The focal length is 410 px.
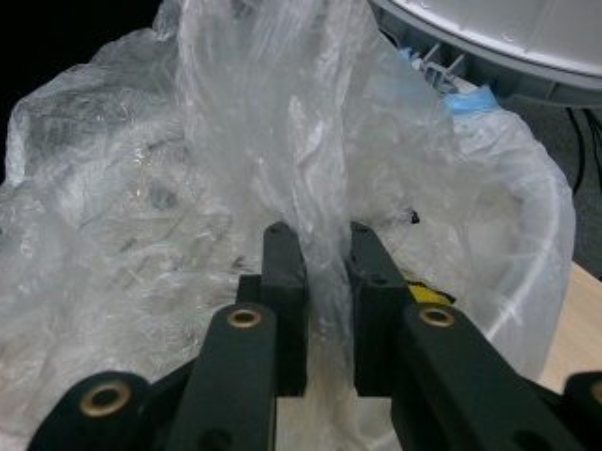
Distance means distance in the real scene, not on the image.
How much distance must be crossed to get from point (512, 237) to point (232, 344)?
5.83 inches

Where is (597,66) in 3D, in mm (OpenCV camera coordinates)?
(116, -62, 165)

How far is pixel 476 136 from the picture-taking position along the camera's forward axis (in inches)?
7.80

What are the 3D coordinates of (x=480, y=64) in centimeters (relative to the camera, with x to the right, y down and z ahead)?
(8.7, -7.8, 20.3)

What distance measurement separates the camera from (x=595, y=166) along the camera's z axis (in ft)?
4.36

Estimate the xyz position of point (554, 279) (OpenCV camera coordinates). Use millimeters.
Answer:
(95, 20, 158)

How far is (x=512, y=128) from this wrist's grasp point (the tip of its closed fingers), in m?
0.13

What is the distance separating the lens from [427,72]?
0.698 ft

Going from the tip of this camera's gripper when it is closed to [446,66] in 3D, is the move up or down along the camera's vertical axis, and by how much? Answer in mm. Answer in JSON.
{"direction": "up", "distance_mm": 91}

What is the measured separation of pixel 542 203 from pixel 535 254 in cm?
2.8

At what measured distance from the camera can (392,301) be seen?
0.08 m

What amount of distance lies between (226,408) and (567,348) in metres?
0.42

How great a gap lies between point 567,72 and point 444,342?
163mm

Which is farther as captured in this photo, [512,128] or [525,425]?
[512,128]

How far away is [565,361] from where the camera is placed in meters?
0.37

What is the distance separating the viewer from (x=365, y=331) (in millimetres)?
80

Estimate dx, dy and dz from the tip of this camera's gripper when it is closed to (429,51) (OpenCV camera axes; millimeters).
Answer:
(64, -100, 105)

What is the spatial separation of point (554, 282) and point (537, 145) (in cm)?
6.5

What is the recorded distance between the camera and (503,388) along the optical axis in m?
0.06

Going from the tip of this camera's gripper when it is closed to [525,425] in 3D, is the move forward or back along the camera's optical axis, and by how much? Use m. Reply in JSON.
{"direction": "back", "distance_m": 0.061}

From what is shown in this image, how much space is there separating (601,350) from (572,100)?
30.0cm

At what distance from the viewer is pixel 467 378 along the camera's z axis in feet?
0.19

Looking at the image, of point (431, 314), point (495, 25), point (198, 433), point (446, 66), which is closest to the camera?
point (198, 433)

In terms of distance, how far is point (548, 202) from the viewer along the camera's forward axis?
0.17 metres

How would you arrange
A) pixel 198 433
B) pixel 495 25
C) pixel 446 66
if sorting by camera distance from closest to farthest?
pixel 198 433 < pixel 495 25 < pixel 446 66

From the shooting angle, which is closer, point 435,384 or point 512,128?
point 435,384
